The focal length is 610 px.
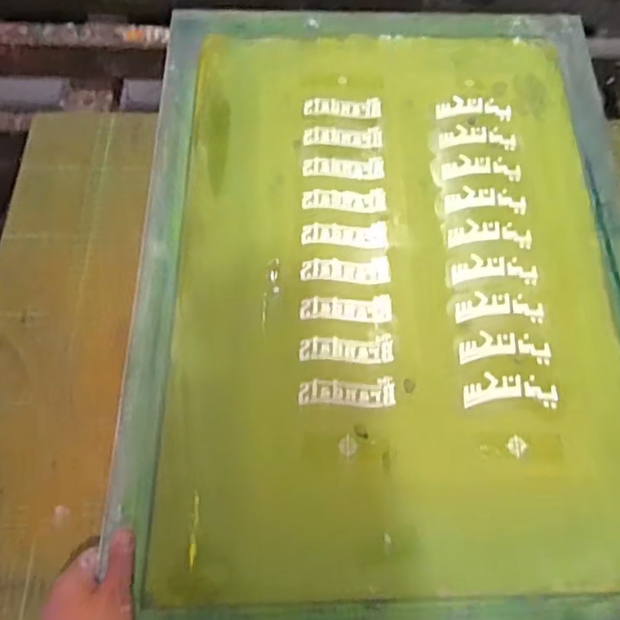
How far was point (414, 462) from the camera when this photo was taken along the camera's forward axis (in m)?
0.533

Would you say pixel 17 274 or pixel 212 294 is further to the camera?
pixel 17 274

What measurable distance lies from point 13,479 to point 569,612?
508 mm

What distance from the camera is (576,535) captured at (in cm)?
50.3

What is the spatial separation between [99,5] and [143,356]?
1.882 feet

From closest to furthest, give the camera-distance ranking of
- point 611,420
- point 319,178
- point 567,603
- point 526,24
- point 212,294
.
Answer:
1. point 567,603
2. point 611,420
3. point 212,294
4. point 319,178
5. point 526,24

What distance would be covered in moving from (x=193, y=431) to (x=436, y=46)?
0.537 m

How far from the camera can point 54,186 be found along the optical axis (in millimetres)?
753

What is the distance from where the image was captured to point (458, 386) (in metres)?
0.564

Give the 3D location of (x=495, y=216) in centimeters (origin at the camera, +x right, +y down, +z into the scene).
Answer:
(20.1, -10.0, 64.0)

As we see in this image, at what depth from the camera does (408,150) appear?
2.226ft

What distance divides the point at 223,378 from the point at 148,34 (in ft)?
1.664

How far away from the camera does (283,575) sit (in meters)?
0.502

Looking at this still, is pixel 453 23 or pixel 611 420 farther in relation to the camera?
pixel 453 23

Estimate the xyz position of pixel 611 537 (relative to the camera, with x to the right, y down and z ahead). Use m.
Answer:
(0.259, 0.194, 0.500)

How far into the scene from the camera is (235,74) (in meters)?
0.727

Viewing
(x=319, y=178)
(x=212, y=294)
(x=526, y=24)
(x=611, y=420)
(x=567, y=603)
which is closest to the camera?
(x=567, y=603)

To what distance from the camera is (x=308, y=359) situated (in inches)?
22.91

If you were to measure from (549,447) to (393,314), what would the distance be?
0.622ft

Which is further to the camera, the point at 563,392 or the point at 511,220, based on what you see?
the point at 511,220

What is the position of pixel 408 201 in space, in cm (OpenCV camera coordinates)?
(10.8, -11.6, 65.1)

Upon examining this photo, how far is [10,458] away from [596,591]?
0.541m

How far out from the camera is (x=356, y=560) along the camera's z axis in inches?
19.89
